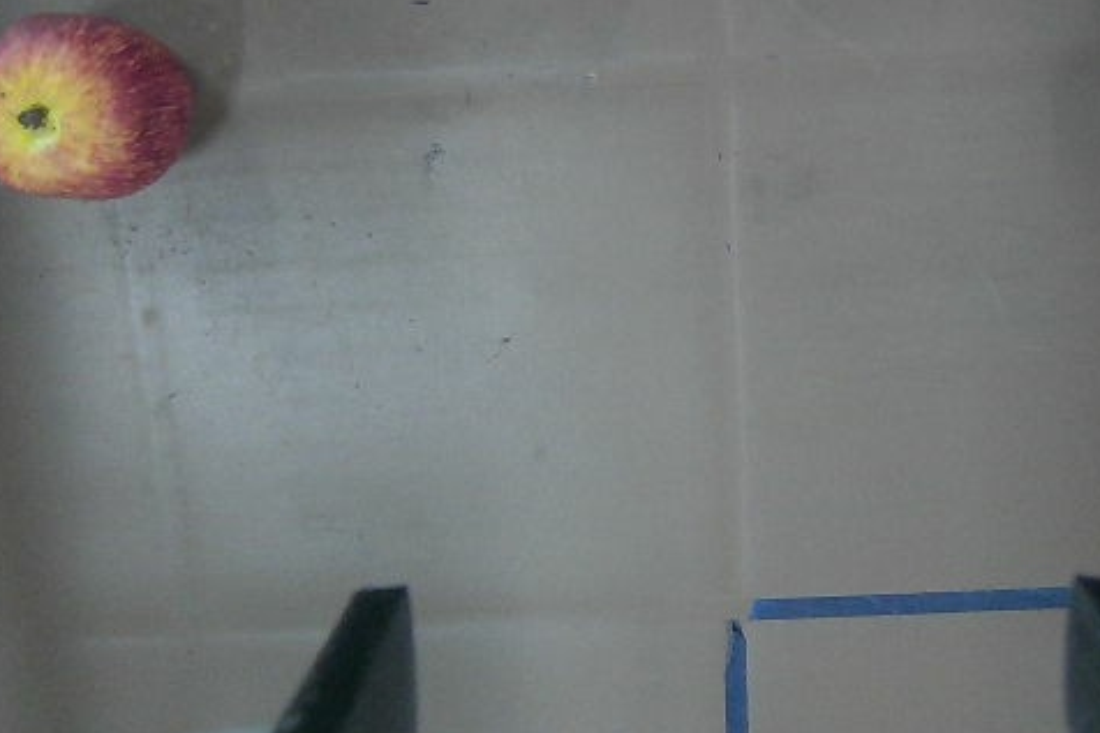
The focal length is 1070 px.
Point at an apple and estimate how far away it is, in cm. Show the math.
Location: (82, 116)
Edges: (76, 198), (90, 16)
Span in pixels = √((90 - 76)² + (198 - 16)²) = 183 px
True span ≈ 6.5 cm
Distance from the camera = focal length × true span / span in pixels = 1070 × 6.5 / 183 = 38.0 cm
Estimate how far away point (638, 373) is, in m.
0.447
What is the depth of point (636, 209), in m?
0.433
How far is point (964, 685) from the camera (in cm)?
47.5
